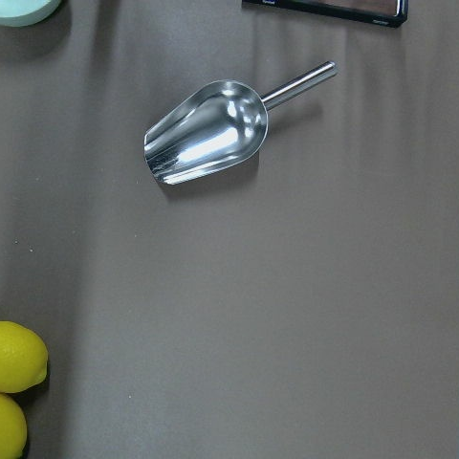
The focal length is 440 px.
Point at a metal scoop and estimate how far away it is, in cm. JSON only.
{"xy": [218, 126], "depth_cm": 51.1}
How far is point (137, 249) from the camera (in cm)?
51.4
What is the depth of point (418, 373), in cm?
52.6
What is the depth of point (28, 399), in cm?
48.6
